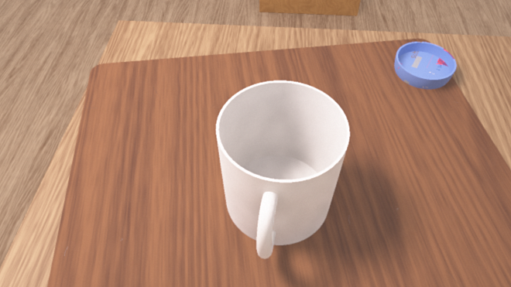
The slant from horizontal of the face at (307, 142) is 89°.
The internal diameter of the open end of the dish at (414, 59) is 5.9 cm.
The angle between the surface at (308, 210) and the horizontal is 89°.
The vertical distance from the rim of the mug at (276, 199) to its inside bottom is 9.0 cm.
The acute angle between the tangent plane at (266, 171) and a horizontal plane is 0°.
